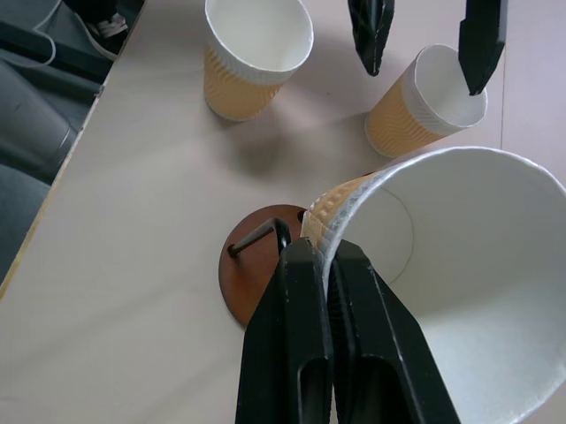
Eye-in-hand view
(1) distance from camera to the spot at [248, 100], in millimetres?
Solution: 263 mm.
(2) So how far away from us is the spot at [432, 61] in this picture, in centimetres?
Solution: 29.7 cm.
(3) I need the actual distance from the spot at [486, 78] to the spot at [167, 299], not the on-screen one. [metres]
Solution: 0.254 m.
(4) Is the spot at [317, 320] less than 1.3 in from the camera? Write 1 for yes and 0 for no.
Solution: 0
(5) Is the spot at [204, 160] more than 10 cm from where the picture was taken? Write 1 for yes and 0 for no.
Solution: 1
